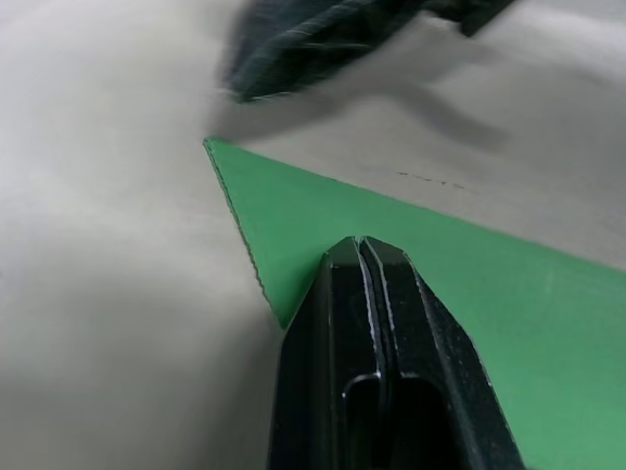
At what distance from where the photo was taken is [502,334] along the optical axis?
0.094 m

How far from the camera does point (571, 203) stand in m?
0.118

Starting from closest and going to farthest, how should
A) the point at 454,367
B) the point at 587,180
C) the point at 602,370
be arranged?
the point at 454,367 < the point at 602,370 < the point at 587,180

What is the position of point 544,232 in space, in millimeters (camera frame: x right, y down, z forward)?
(63, -1, 114)

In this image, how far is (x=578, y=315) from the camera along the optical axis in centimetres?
9.6

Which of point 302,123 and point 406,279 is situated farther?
point 302,123

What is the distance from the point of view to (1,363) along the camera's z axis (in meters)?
0.082

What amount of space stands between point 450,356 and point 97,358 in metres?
0.067

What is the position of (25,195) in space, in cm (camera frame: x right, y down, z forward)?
(-7.1, -1.0, 10.6)

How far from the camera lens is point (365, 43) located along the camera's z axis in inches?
4.01

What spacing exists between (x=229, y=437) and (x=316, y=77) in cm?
8.3

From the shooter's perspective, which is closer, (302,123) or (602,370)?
(602,370)

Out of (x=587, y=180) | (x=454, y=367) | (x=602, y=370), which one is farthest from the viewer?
(x=587, y=180)

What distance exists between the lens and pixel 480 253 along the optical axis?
0.103m

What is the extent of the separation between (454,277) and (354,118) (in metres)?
0.058

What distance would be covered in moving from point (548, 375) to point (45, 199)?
0.406 ft

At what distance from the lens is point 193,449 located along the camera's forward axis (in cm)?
7.5

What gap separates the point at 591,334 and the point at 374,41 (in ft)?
0.280

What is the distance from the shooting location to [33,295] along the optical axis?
0.093m

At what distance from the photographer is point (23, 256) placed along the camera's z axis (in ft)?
0.320

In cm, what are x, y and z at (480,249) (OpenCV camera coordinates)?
(4.1, 0.3, 10.4)

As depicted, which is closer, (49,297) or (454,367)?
(454,367)

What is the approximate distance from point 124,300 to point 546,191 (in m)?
0.115
